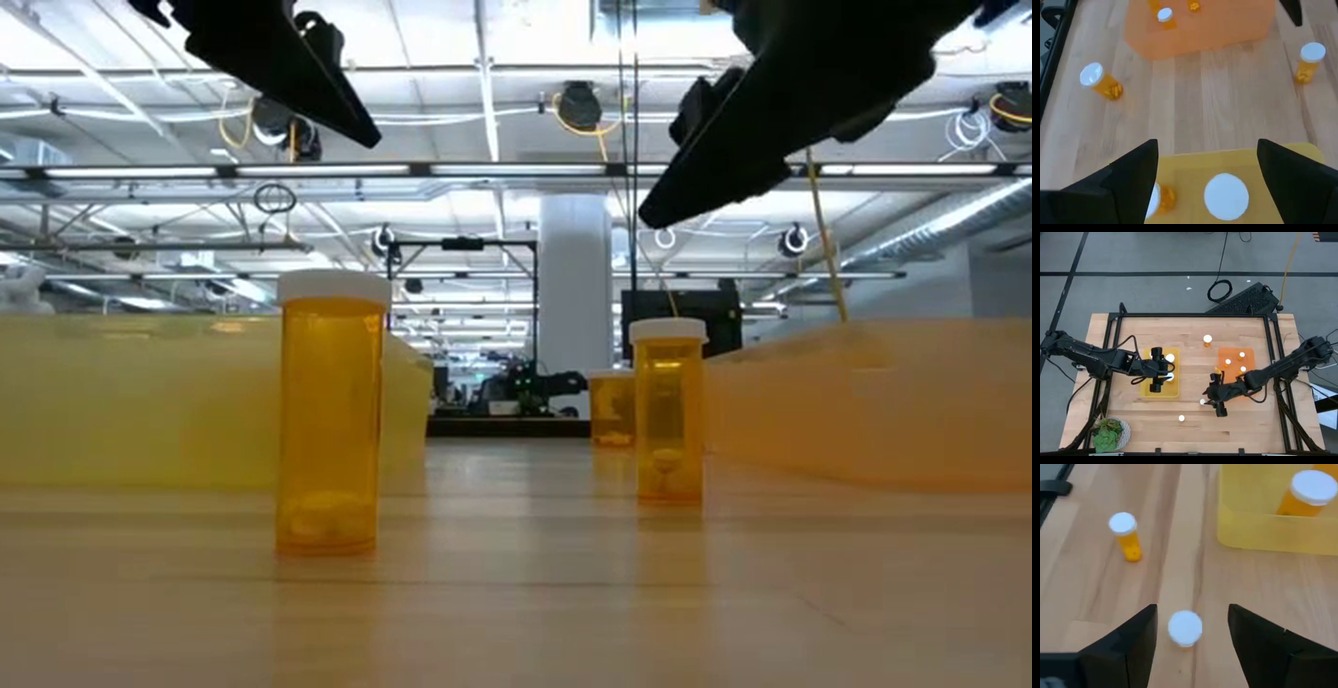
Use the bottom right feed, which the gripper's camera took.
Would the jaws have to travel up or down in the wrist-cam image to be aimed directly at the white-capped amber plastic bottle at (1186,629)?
Down
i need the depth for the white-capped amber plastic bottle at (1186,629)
6.0 inches
